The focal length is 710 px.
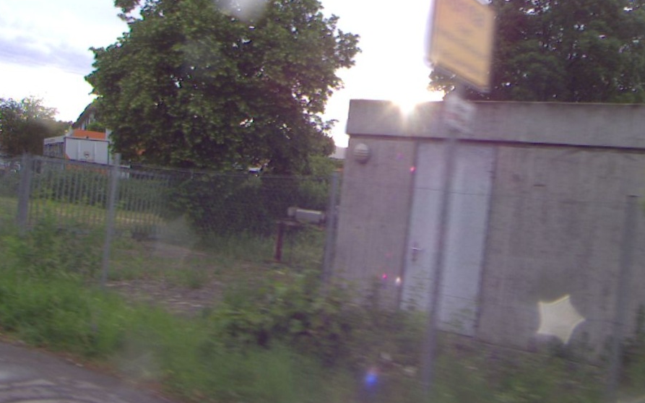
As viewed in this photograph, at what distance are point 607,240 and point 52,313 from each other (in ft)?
20.4

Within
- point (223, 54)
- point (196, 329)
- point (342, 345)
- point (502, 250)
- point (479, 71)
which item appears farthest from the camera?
point (223, 54)

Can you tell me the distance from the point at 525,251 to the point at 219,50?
13.0m

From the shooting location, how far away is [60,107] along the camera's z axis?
56804 mm

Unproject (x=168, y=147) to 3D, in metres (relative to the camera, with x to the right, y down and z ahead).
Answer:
(-4.58, -1.55, 22.09)

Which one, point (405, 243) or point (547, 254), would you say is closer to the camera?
point (547, 254)

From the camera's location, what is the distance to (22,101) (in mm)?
57012

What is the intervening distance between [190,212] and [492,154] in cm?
1273

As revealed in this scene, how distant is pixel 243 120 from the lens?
814 inches

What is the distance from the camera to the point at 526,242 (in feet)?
29.8

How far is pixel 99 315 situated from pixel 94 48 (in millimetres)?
19013

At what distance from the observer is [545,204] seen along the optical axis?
29.4 ft

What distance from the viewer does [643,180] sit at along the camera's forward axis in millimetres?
8240

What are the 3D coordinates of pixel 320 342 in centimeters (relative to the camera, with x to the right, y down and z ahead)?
(-1, 115, 600)

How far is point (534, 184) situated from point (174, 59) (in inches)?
540

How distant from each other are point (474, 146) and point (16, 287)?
5809 mm

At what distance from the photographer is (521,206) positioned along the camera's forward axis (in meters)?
9.12

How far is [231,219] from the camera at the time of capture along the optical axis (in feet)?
73.2

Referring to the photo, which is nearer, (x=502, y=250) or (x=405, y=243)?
(x=502, y=250)

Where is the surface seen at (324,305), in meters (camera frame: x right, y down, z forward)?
(0.03, 0.86, 6.06)

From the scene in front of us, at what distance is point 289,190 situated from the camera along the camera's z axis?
2428cm

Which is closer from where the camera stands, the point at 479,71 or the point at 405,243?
the point at 479,71

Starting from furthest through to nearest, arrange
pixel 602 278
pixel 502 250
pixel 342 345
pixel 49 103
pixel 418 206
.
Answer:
pixel 49 103 > pixel 418 206 > pixel 502 250 > pixel 602 278 > pixel 342 345
